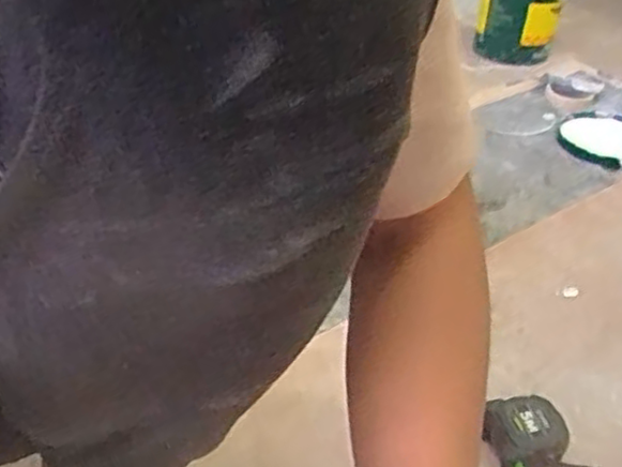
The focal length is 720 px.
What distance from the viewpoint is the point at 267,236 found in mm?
163

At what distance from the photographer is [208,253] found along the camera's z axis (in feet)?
0.530

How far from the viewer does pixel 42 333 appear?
0.648 feet

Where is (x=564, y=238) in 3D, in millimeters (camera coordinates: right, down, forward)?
(330, 10, 938)

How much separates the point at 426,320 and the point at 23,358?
20.1cm

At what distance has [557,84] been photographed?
1431mm

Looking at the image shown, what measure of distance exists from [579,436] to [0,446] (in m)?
0.488

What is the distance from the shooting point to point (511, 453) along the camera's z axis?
0.602 m

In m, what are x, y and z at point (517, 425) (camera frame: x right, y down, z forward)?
(0.183, 0.170, 0.616)

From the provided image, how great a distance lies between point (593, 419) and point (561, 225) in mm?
357

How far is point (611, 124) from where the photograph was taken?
1.314 meters

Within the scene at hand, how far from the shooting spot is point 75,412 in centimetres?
26.6

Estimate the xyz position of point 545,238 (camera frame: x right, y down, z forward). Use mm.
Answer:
(310, 10, 955)

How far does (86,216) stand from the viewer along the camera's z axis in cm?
15.7

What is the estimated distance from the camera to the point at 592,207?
1022mm
